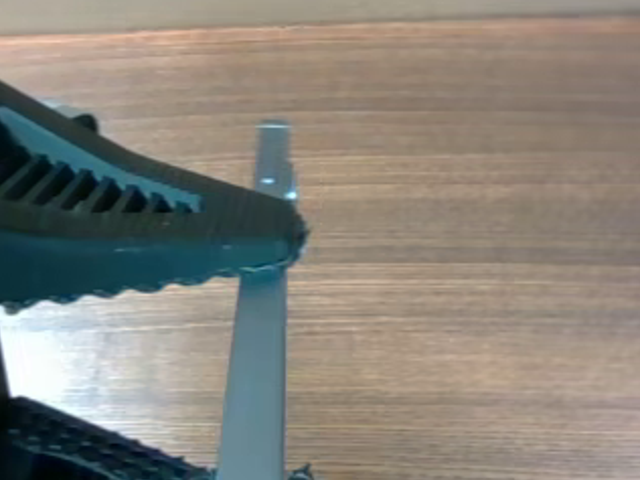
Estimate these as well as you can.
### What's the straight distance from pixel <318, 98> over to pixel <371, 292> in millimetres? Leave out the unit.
178

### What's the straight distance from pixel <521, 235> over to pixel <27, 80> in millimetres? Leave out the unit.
427

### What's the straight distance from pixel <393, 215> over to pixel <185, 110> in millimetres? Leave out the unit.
194

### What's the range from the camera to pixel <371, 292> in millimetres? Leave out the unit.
464

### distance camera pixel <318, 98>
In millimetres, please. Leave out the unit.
547

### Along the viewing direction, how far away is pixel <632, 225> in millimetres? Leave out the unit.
493

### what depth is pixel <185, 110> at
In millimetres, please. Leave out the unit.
540

